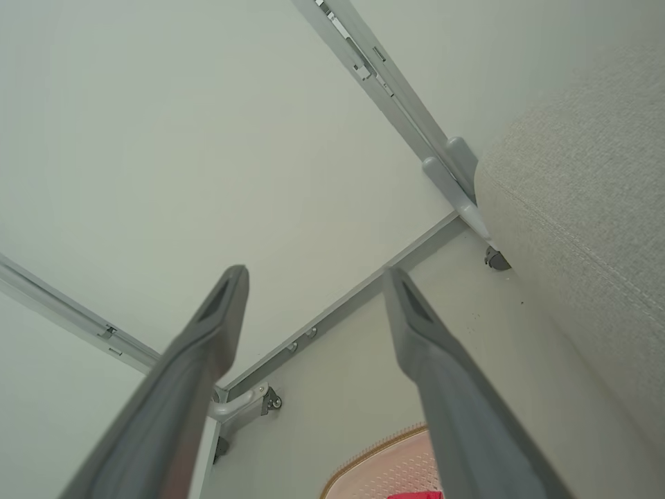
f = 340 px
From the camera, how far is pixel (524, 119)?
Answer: About 43.6cm from the camera.
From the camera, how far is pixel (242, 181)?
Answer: About 81.4cm from the camera.
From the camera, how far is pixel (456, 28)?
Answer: About 69.6cm from the camera.
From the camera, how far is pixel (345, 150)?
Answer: About 80.2cm from the camera.
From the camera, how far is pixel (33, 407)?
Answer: About 67.0cm from the camera.
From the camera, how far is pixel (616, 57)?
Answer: About 36.8cm from the camera.
